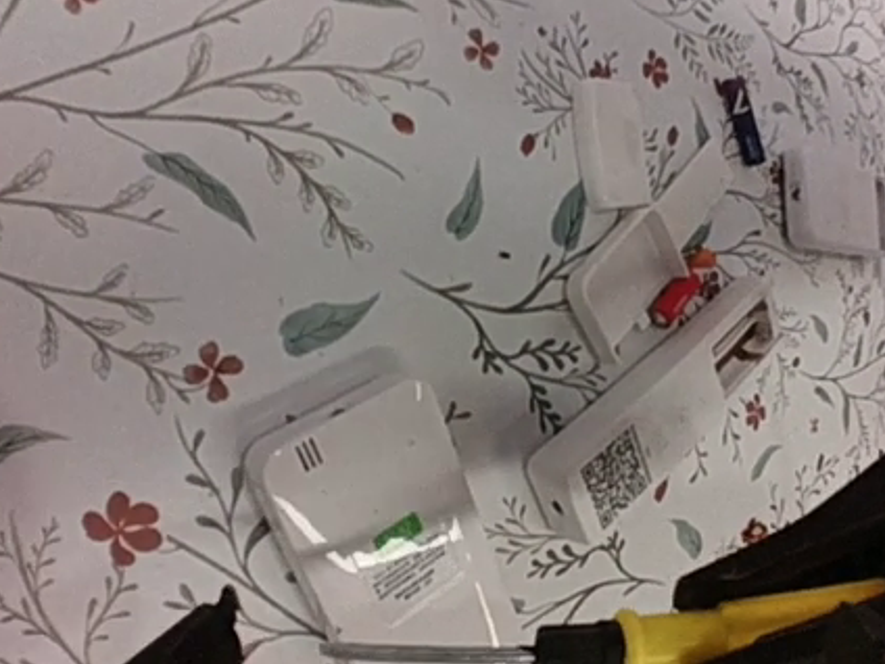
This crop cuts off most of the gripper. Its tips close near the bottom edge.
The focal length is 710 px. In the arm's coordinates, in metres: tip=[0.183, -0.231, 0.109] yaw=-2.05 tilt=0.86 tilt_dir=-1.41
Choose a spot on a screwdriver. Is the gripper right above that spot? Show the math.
Screwdriver: at (631, 650)
Where the gripper would land: (278, 512)
Gap right in the picture: about 0.048 m
Gap up in the picture: about -0.025 m
Picture right, in the arm's axes = (cos(yaw), sin(yaw)) = (cos(-2.05), sin(-2.05)) = (-0.461, -0.887)
Picture up, in the arm's axes = (-sin(yaw), cos(yaw)) = (0.887, -0.461)
Move = gap right * picture right + gap up * picture up = 0.048 * (-0.461, -0.887) + (-0.025) * (0.887, -0.461) = (-0.044, -0.031) m
New position = tip + move = (0.183, -0.231) + (-0.044, -0.031) = (0.139, -0.262) m
Distance to move = sqrt((-0.044)^2 + (-0.031)^2) = 0.054 m
Lined up (within 0.02 m)? 0.054 >= 0.02, so no
